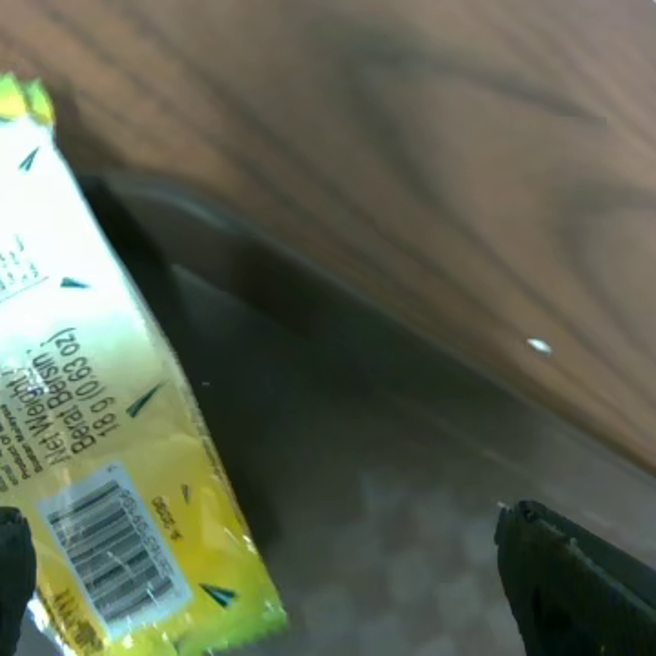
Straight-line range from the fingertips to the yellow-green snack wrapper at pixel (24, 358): 0.054 meters.
